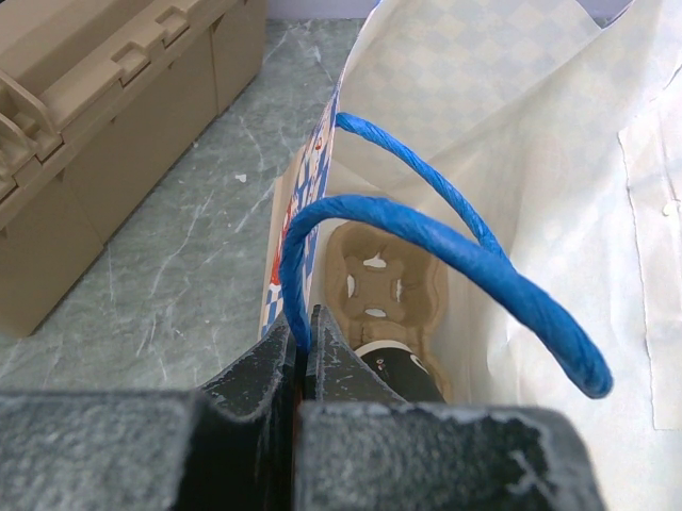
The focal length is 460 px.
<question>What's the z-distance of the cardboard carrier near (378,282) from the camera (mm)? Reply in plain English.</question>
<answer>The cardboard carrier near (378,282) sits 426 mm from the camera.</answer>
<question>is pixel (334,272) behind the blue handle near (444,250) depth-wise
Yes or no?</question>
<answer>Yes</answer>
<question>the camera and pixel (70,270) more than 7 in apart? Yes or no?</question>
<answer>Yes</answer>
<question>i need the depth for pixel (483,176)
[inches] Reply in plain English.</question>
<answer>From the viewpoint of this photo, pixel (483,176) is 11.9 in away.</answer>
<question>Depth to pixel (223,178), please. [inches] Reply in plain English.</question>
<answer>Pixel (223,178) sits 19.5 in from the camera.</answer>
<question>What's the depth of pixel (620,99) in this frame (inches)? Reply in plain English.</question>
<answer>Pixel (620,99) appears at a camera distance of 9.5 in.</answer>
